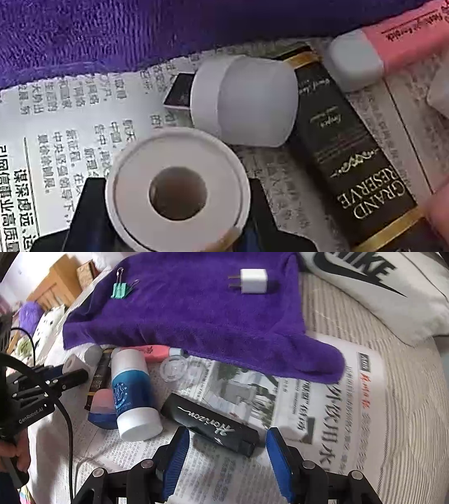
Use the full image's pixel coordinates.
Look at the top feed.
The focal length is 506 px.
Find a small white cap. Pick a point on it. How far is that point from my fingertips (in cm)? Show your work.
Where the fingertips would meet: at (170, 197), depth ~ 13.1 cm
Small white cap: at (246, 100), depth ~ 12.3 cm
Forward = object depth - fingertip depth = 12.3 - 13.1 = -0.8 cm
Right of the fingertips ~ 1.8 cm
Down from the fingertips ~ -2.6 cm
Total distance = sqrt(forward**2 + right**2 + down**2) = sqrt((-0.8)**2 + 1.8**2 + (-2.6)**2) = 3.3 cm
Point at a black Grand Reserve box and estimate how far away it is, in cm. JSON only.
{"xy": [361, 178], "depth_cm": 12.6}
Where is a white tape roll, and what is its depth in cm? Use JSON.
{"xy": [177, 195], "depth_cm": 10.9}
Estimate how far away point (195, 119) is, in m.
0.126
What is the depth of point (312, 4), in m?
0.143
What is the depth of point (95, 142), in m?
0.135
